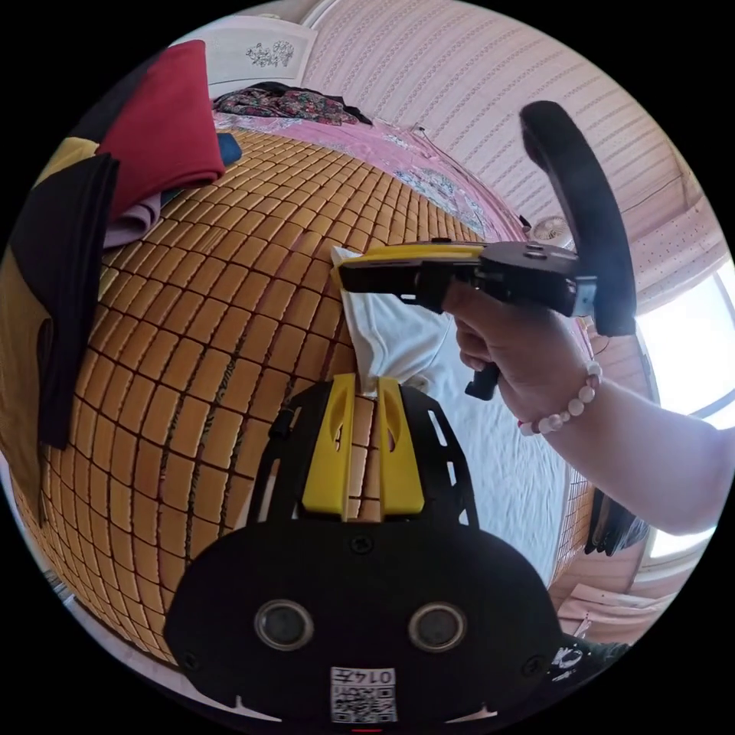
(1) Need depth of pixel (383,227) from the camera. (Unit: centimetres)
Solution: 25.6 centimetres
(2) what's the real distance pixel (383,227) to pixel (406,356)
(Unit: centimetres)
Solution: 19.0 centimetres
(3) which one closer to camera, pixel (406,356) or pixel (266,375)?
Solution: pixel (266,375)
(4) Which is the closer of the two, pixel (247,383) or pixel (521,465)?
Solution: pixel (247,383)
